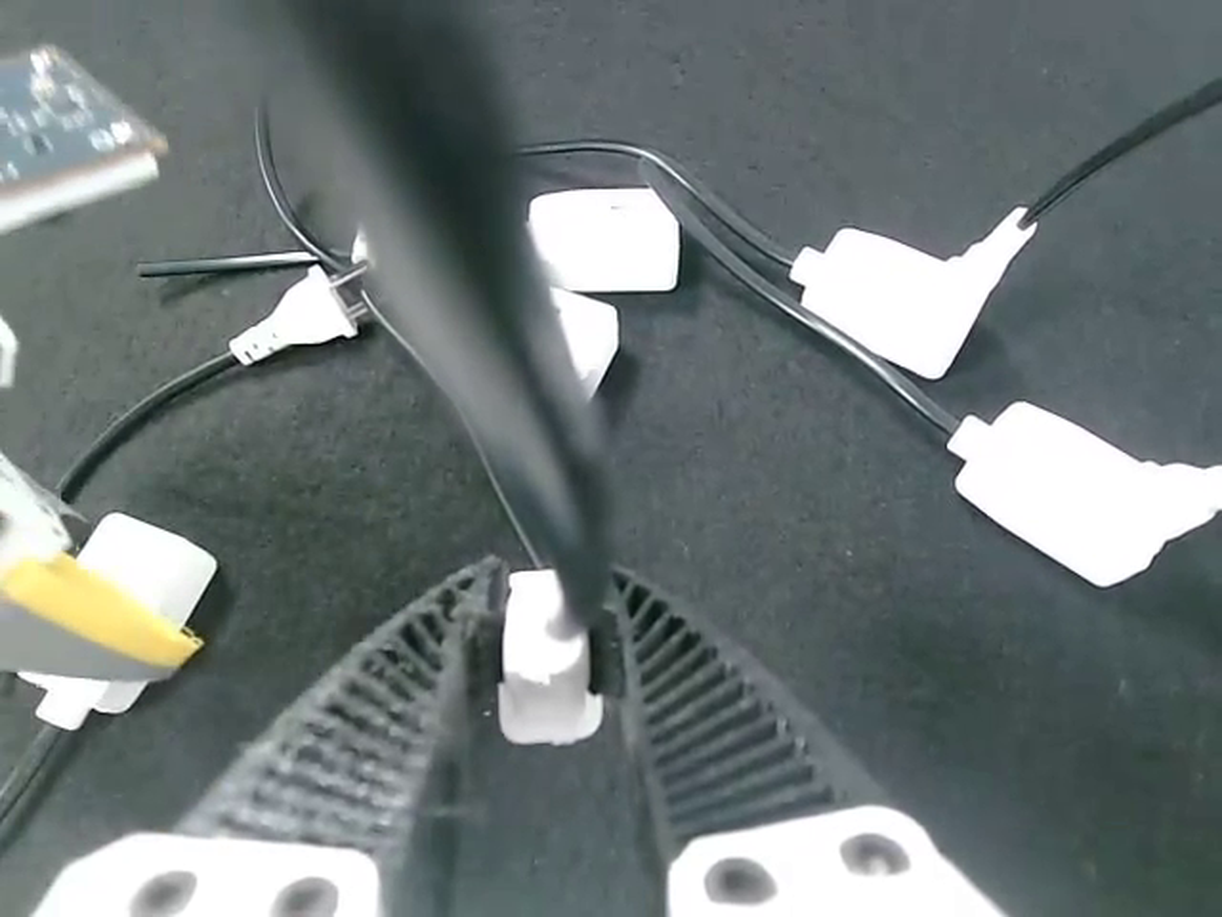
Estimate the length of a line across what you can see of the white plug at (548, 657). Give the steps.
Physical size ≈ 1.2 cm
Edges: (503, 657), (589, 657)
Size in the image = 589 - 503 = 86 px
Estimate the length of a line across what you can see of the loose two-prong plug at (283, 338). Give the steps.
Physical size ≈ 3.8 cm
Edges: (251, 364), (340, 295)
Size in the image = sqrt((340 - 251)^2 + (364 - 295)^2) = 113 px
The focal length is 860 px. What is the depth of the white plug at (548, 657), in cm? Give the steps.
Depth = focal length * physical size / size in the image = 860 * 1.2 / 86 = 12.0 cm
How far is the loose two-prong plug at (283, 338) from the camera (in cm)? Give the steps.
Depth = focal length * physical size / size in the image = 860 * 3.8 / 113 = 28.9 cm
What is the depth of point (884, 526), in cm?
24.5
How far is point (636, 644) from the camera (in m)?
0.109
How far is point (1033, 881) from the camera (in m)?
0.207
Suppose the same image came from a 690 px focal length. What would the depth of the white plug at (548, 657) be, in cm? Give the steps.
Depth = focal length * physical size / size in the image = 690 * 1.2 / 86 = 9.6 cm
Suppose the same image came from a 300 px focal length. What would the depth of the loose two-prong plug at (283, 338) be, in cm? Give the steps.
Depth = focal length * physical size / size in the image = 300 * 3.8 / 113 = 10.1 cm
